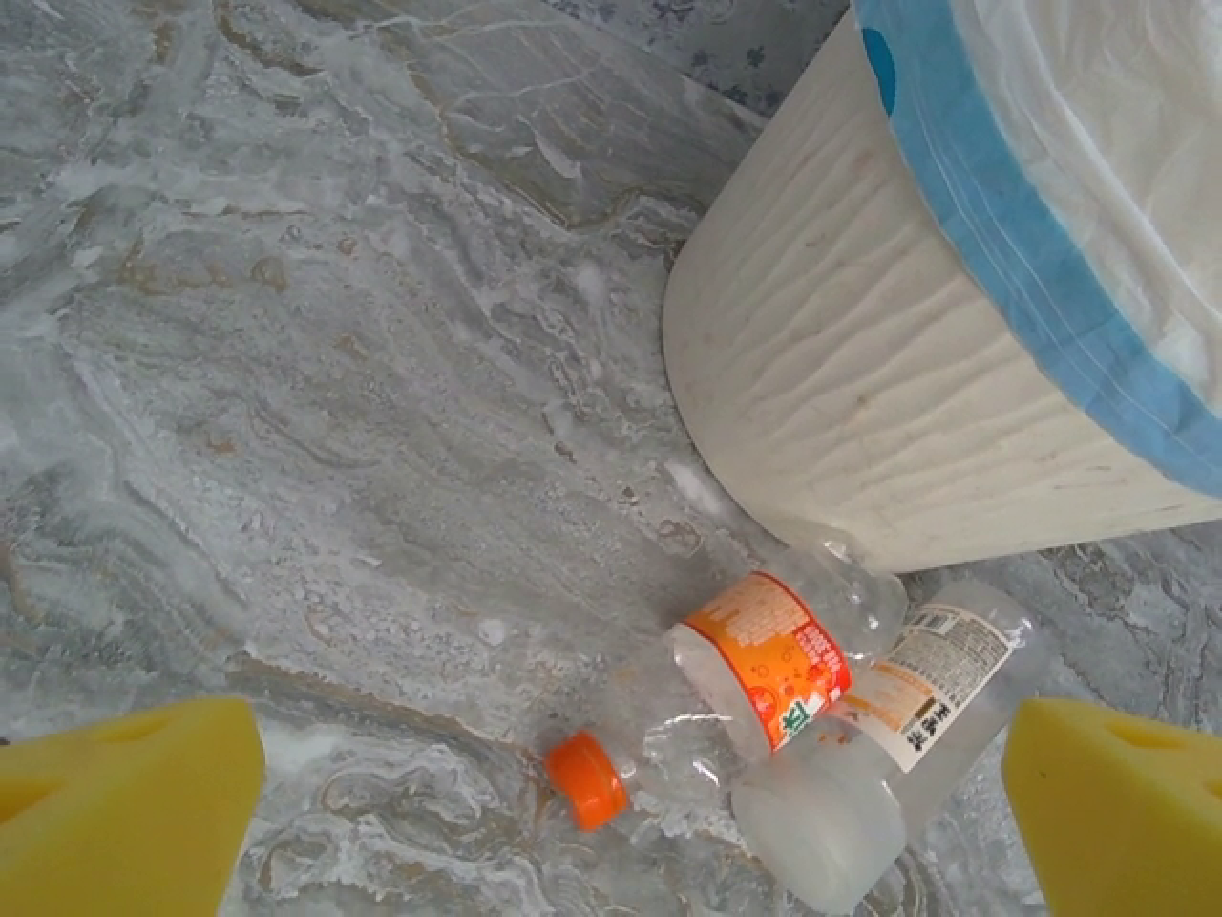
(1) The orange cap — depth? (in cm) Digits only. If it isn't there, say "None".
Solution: 25.3
